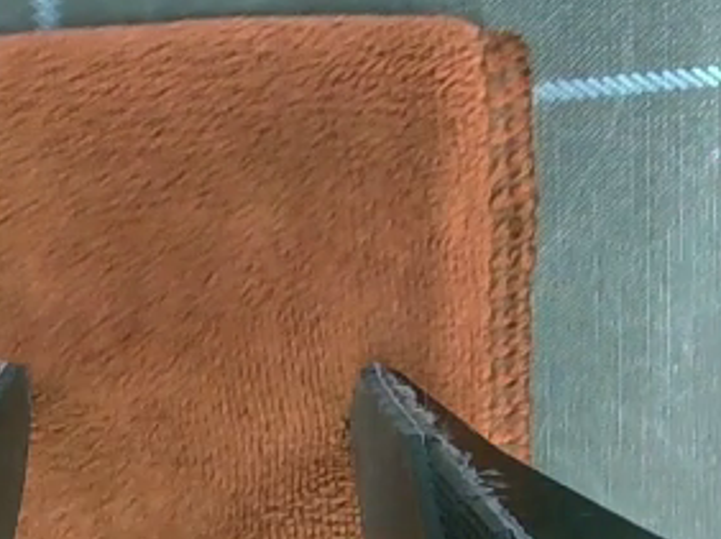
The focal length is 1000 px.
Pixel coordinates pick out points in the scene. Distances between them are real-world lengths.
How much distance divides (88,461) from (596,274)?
0.084m

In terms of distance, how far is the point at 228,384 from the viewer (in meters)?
0.156

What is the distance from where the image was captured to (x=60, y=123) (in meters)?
0.145

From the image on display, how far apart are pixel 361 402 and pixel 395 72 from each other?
4.8cm

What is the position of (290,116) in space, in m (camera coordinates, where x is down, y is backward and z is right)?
(-0.022, -0.147, -0.011)

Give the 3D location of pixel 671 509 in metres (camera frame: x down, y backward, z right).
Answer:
(0.038, -0.168, 0.049)

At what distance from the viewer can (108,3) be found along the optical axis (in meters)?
0.145

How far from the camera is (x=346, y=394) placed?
0.514 feet

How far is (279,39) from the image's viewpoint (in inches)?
5.68

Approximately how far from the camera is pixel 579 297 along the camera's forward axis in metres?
0.158

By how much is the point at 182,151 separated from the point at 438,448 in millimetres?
61

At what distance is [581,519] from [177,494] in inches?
3.21

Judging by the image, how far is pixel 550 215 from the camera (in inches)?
6.11

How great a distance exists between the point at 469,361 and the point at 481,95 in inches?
1.58

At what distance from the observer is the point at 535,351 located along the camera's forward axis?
0.161 metres

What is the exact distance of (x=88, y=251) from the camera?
0.150m

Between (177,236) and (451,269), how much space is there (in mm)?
41

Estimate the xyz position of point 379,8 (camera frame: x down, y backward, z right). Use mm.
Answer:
(-38, -147, 2)
